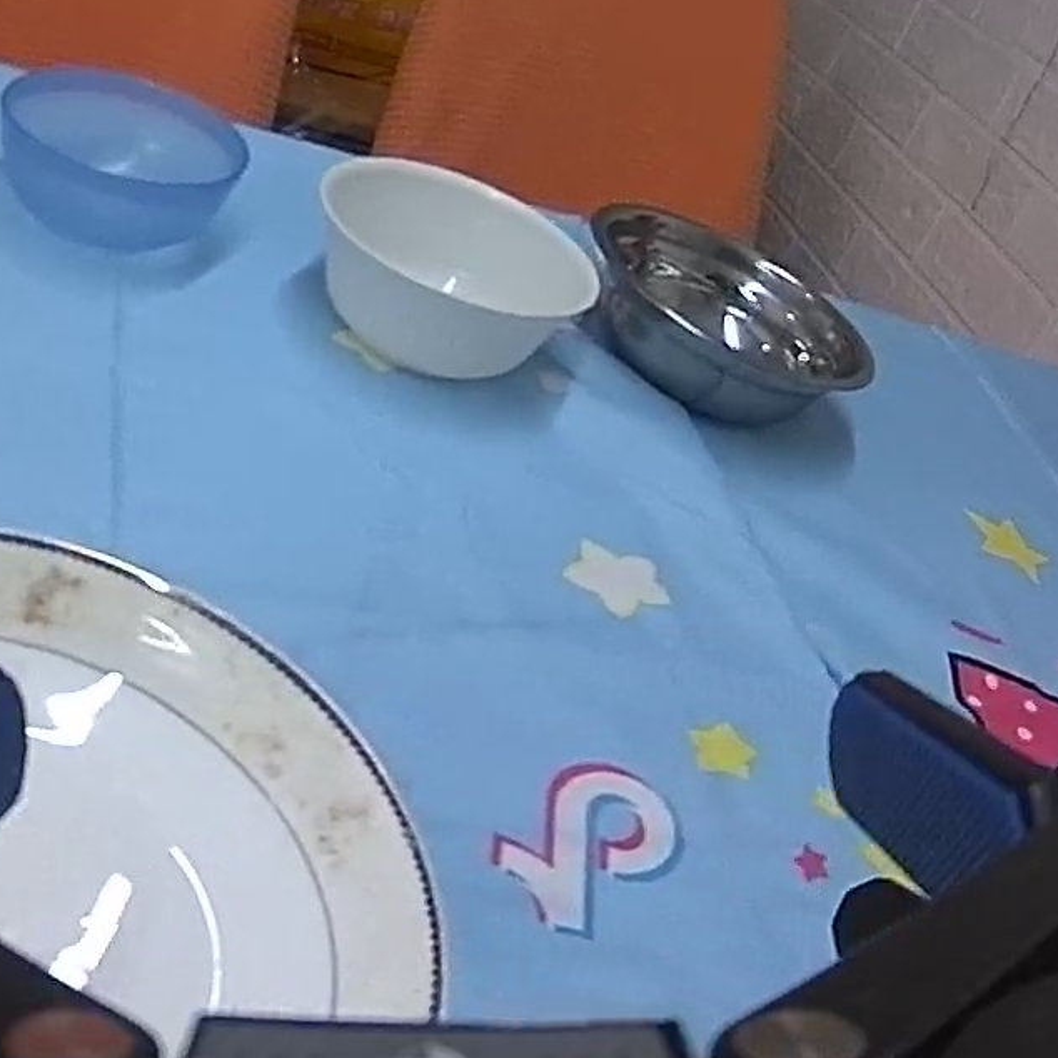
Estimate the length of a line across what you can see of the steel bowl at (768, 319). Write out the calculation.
True size ≈ 11.2 cm
Edges: (594, 240), (820, 397)
Apparent size = √((820 - 594)² + (397 - 240)²) = 275 px
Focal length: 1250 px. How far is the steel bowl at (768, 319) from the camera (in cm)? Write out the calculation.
Depth = focal length · true size / apparent size = 1250 · 11.2 / 275 = 50.9 cm
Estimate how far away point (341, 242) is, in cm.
43.0
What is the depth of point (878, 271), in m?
1.12
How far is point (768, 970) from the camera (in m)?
0.28
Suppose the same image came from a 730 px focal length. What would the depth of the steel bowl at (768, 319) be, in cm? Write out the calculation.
Depth = focal length · true size / apparent size = 730 · 11.2 / 275 = 29.7 cm
